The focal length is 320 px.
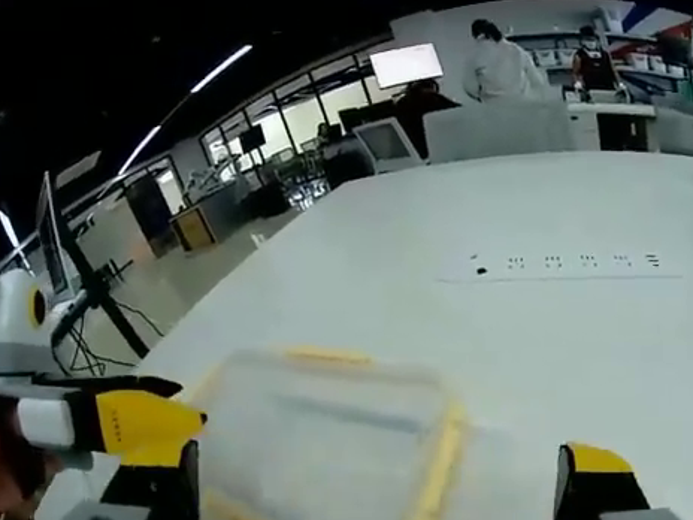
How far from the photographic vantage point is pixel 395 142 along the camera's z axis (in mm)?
1715

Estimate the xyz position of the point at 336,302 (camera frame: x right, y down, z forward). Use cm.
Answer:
(-1.2, 5.0, 37.1)

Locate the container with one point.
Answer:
(327,457)

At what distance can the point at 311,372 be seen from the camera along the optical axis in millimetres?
278

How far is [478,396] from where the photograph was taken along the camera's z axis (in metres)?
0.19

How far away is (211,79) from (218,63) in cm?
36.1

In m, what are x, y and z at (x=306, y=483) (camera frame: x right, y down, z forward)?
(-0.031, 0.151, 0.175)

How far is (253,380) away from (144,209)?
5476 mm

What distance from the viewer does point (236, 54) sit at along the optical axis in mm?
3376

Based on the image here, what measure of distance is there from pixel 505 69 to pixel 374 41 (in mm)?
2799

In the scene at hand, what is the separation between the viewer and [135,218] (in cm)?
449.4

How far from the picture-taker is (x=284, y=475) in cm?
18.6

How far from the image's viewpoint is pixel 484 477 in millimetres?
138

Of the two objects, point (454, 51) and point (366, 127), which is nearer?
point (366, 127)

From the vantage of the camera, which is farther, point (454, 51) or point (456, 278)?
point (454, 51)

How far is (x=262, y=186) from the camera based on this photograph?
422.4 cm

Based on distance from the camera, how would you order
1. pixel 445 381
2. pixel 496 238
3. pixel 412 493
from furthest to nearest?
pixel 496 238 → pixel 445 381 → pixel 412 493

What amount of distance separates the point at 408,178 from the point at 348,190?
0.19 meters
